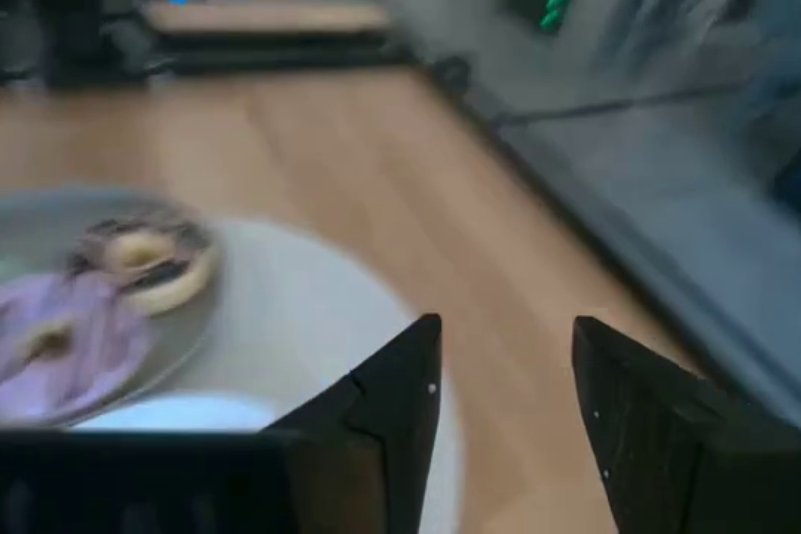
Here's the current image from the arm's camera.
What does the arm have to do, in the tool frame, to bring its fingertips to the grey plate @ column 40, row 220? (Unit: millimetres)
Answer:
313 millimetres to the left, 37 millimetres down, 234 millimetres forward
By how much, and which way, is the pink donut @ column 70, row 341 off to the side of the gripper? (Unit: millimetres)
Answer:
228 millimetres to the left
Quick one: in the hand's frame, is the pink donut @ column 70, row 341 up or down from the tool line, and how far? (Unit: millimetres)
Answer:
78 millimetres down
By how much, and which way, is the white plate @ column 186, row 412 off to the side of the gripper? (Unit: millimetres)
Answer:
169 millimetres to the left
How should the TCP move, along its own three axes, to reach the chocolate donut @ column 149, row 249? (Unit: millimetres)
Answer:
224 millimetres to the left, 50 millimetres down, 212 millimetres forward
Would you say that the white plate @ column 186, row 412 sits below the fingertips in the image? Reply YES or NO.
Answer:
YES
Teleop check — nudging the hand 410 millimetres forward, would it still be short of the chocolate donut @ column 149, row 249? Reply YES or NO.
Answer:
NO
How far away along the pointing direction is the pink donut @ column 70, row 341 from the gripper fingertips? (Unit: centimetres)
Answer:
13.6 centimetres
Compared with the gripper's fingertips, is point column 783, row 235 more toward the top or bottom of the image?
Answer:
top
